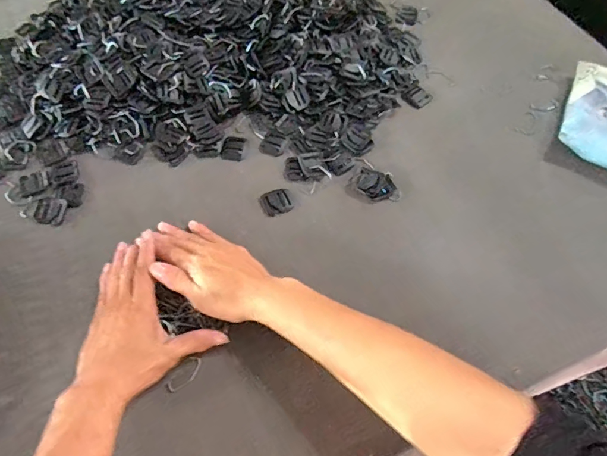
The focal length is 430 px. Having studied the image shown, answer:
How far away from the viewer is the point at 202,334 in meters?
0.393

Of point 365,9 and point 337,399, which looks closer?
point 337,399

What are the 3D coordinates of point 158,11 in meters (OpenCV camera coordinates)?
(-0.201, -0.298, 0.578)

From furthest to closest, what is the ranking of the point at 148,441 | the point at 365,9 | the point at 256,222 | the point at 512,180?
the point at 365,9 → the point at 512,180 → the point at 256,222 → the point at 148,441

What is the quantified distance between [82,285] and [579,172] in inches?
22.94

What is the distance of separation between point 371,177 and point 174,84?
0.275 metres

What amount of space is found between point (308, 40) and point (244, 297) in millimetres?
376

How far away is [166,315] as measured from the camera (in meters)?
0.401

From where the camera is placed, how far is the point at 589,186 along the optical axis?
53.4 cm

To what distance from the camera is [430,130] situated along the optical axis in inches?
22.53

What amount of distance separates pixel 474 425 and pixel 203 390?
226 millimetres

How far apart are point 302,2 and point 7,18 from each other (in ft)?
1.504

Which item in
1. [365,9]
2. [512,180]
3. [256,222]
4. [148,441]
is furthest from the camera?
[365,9]

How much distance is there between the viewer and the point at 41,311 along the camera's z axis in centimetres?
41.1

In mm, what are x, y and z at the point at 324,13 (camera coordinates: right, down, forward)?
(28, -293, 591)

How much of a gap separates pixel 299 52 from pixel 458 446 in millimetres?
479

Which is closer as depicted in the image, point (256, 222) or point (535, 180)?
point (256, 222)

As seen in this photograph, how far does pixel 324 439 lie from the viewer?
0.372m

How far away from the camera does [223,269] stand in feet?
1.282

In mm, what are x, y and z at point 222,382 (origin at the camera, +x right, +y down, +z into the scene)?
(-75, 142, 390)

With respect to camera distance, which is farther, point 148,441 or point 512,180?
point 512,180

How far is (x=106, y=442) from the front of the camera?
31.7 cm

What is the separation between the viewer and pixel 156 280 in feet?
1.296
